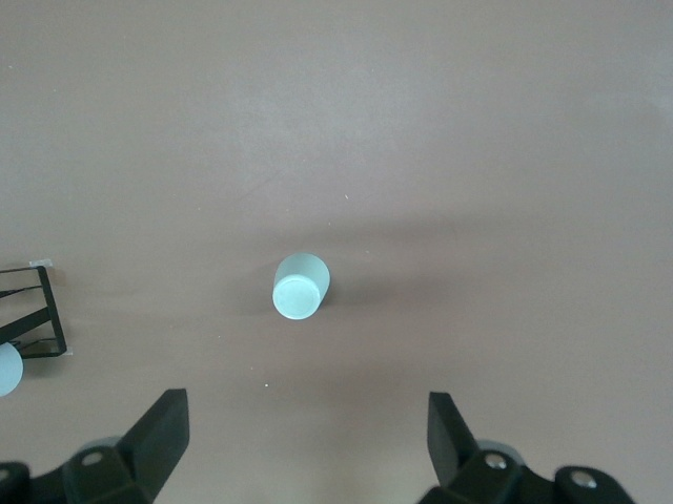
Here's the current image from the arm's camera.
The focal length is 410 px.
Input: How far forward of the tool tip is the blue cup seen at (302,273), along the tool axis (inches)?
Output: approximately 12.8 inches
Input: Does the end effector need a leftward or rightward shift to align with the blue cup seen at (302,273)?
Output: left
